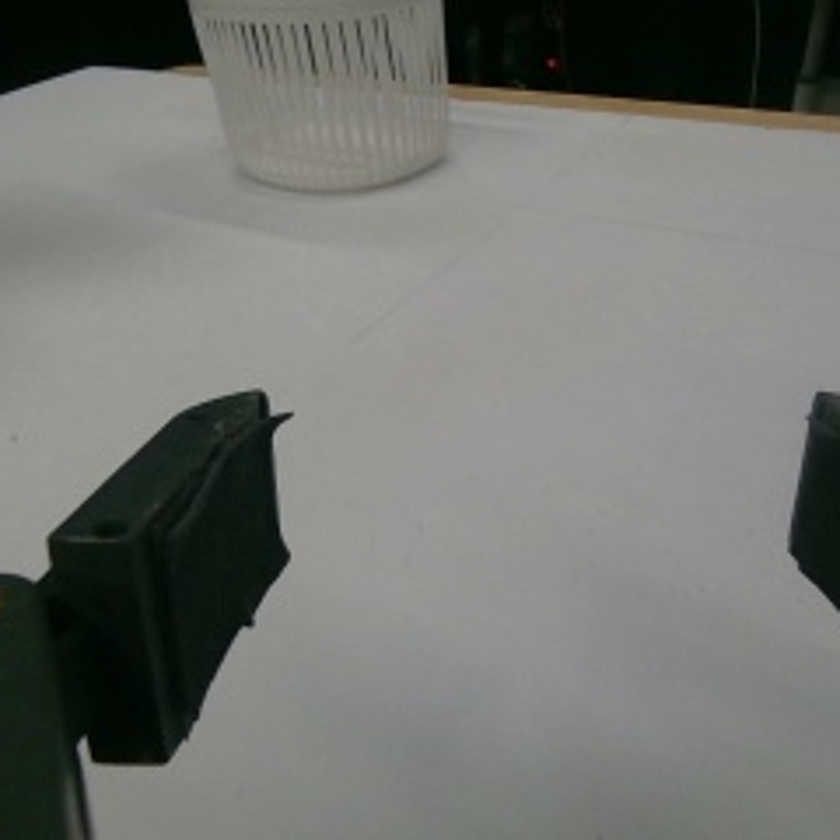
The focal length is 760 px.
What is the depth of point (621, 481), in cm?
20.8
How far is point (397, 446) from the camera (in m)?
0.23
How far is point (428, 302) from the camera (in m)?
0.29
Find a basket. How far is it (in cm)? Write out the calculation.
Location: (320, 89)
Opposite edges: (215, 96), (446, 96)
Apparent span = 446 - 215 = 231 px
Real span: about 11.7 cm
Distance = focal length * real span / apparent span = 760 * 11.7 / 231 = 38.5 cm
